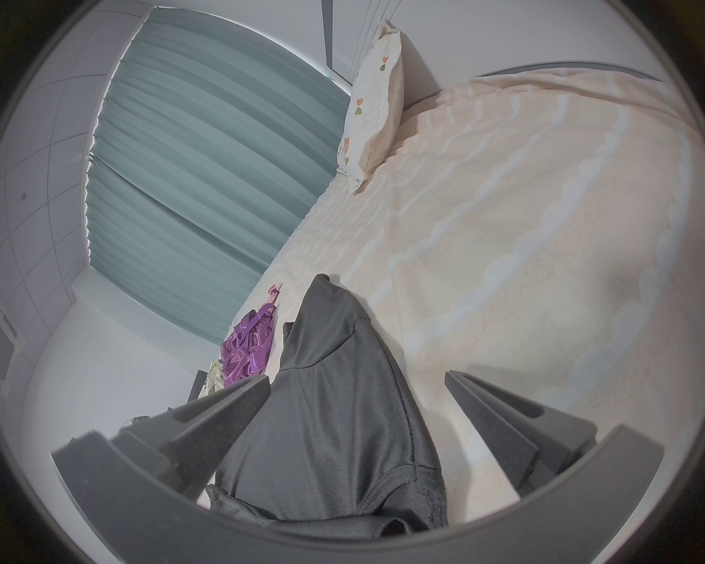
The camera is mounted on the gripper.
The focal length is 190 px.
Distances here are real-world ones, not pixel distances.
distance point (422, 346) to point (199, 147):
182.6cm.
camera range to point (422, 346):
12.6cm.
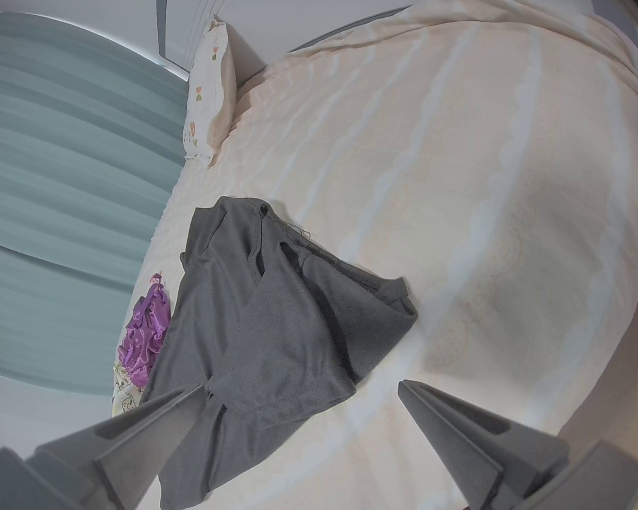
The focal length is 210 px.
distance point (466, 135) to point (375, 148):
7.9cm.
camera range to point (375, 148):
18.8cm.
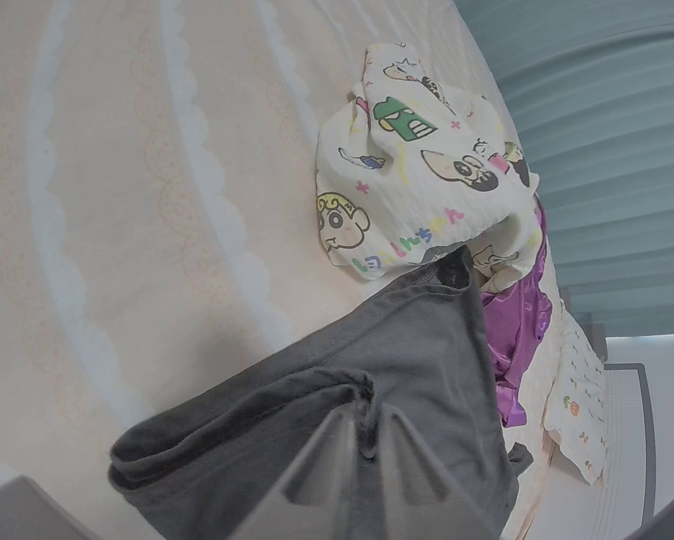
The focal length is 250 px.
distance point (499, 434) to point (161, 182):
44.4cm.
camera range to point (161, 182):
10.2cm.
